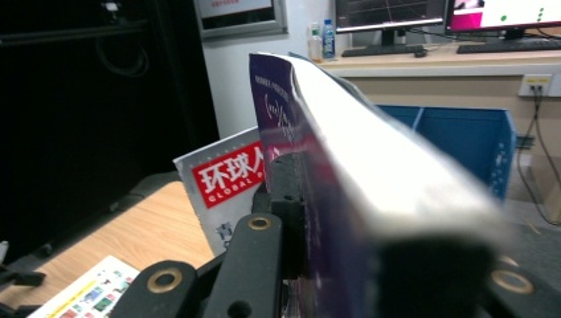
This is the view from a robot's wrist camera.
measured depth of the spot at (65, 47) = 4.3 feet
the spot at (537, 28) z-depth = 4.4 feet
the spot at (166, 109) z-depth = 5.8 feet
the spot at (91, 204) depth value = 5.2 feet
sensor-to-spot at (290, 215) distance = 0.3 feet
farther target (the spot at (499, 40), the spot at (533, 73)) = the spot at (499, 40)
the spot at (91, 204) → the spot at (533, 73) length = 7.1 feet
